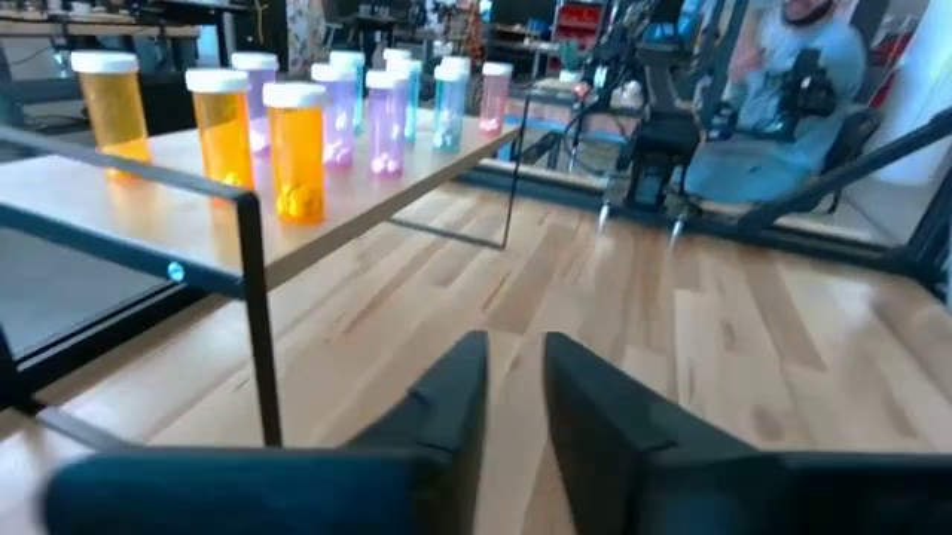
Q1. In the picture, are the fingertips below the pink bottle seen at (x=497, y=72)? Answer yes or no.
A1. Yes.

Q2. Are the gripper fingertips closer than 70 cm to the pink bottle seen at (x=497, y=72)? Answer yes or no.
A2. Yes.

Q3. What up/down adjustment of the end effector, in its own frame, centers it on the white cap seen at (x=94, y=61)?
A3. Up: 7.2 cm.

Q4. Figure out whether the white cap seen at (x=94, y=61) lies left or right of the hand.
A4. Left.

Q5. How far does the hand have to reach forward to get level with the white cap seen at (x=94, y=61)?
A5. Roughly 15.1 cm.

